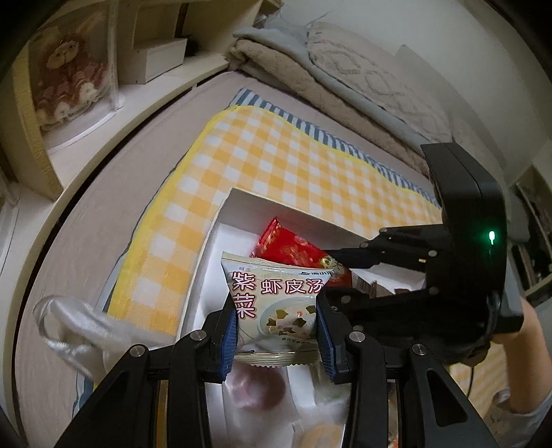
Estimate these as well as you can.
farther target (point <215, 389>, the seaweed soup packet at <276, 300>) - point <215, 389>
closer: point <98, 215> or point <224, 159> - point <98, 215>
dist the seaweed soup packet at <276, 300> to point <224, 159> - 19.6 centimeters
